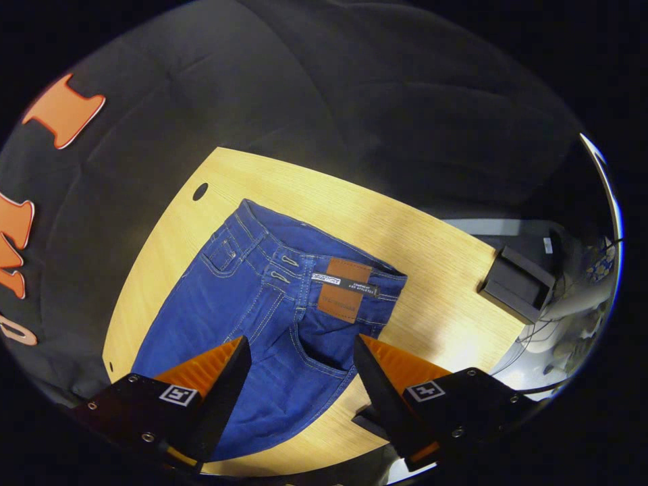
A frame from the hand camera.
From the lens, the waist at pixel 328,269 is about 20 cm away.
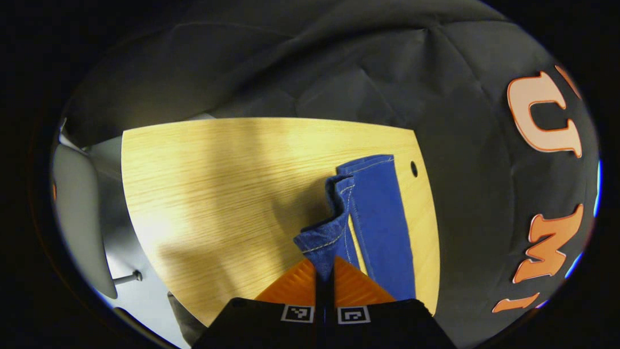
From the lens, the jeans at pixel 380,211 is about 34 cm away.
